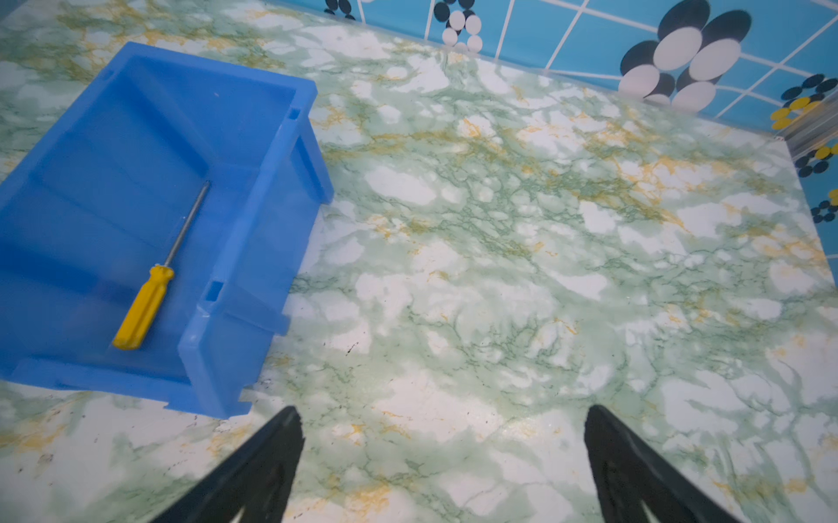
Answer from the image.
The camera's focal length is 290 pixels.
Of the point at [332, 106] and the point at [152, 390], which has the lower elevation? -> the point at [332, 106]
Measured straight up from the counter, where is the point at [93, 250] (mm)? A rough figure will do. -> 54mm
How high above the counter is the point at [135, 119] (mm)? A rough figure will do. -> 81mm
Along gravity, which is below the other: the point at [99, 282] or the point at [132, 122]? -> the point at [99, 282]
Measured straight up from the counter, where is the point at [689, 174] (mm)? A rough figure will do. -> 0mm
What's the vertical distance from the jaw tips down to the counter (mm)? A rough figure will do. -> 181mm
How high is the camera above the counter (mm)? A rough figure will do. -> 287mm
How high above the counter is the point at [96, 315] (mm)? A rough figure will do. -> 23mm
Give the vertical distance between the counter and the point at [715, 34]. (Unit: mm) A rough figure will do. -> 81mm
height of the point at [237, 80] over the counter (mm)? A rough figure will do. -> 106mm
